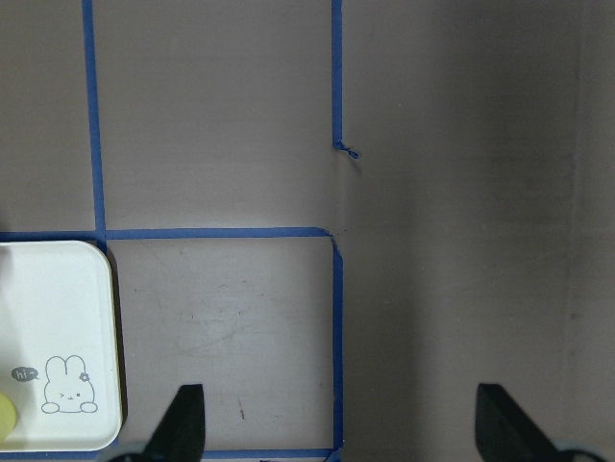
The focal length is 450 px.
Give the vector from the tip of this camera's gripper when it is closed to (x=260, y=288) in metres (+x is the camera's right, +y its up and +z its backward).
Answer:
(-0.063, 0.000, -0.300)

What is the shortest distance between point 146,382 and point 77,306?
10.7 centimetres

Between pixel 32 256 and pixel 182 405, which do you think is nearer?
pixel 182 405

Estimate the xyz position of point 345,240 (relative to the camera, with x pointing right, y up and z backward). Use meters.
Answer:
(0.036, -0.007, -0.455)

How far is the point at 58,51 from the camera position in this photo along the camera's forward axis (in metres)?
0.434

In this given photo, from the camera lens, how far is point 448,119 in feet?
1.450

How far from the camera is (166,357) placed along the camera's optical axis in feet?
1.535

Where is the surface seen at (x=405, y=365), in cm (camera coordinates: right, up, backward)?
(10.1, -13.9, -47.0)

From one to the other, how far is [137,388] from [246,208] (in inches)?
8.81

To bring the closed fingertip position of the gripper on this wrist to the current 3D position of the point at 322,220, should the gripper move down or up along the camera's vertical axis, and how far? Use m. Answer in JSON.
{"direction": "up", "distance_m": 0.070}

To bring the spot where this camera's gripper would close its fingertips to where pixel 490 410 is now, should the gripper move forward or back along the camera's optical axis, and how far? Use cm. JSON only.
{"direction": "back", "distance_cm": 2.6}

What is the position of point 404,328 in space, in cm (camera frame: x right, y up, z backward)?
(9.8, -10.0, -46.5)

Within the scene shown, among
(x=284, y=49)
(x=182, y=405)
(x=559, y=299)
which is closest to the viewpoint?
(x=182, y=405)

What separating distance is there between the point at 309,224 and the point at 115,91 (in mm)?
232

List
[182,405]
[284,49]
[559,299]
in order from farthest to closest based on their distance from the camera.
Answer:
[559,299]
[284,49]
[182,405]

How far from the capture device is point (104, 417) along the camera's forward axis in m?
0.473

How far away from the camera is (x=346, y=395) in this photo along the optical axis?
47.3 cm

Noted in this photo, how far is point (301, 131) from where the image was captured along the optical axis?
44.3cm

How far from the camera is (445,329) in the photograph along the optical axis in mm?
466

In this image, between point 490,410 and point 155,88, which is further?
point 155,88

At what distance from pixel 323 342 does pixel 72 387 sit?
269 millimetres

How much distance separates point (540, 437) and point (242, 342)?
38.1cm

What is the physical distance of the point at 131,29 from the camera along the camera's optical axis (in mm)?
432

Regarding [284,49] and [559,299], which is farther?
[559,299]

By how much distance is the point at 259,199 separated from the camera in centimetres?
45.0

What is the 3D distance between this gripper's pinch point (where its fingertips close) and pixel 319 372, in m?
0.323

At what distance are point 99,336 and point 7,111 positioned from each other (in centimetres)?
24.3
